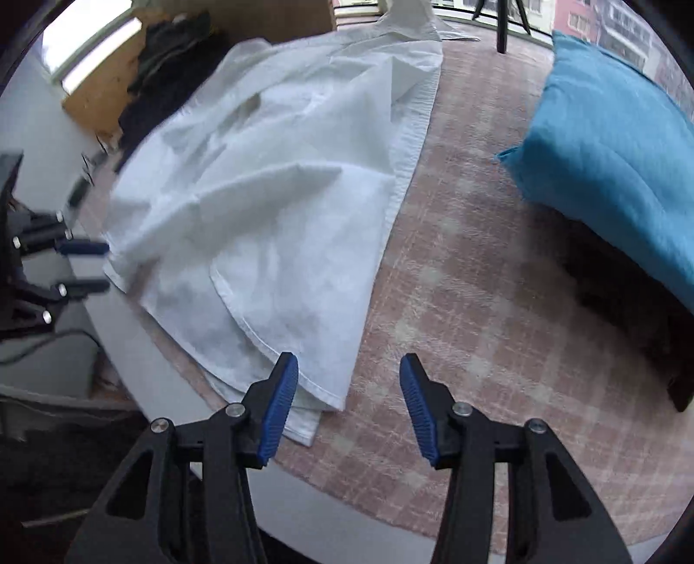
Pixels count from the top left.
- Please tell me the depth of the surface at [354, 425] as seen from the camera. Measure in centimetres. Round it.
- The camera is 14 cm from the surface at [354, 425].
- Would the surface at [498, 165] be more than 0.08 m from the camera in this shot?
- yes
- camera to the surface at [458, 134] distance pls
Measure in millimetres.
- About 176 mm from the camera.
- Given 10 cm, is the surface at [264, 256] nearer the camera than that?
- no
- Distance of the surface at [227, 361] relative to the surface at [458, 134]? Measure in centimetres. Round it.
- Close to 25 cm.
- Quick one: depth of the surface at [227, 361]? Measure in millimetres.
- Close to 166 mm.
